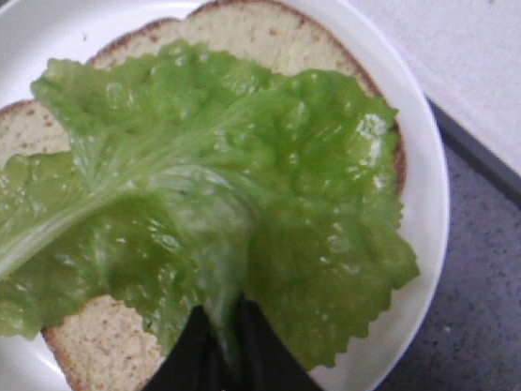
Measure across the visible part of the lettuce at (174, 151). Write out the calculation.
Physical size ~ 9.8 cm
Endpoints: (164, 350), (181, 41)
Size in the image = sqrt((181 - 164)**2 + (350 - 41)**2) = 309 px
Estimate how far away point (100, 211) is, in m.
0.124
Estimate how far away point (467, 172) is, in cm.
17.9
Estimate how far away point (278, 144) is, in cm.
13.3
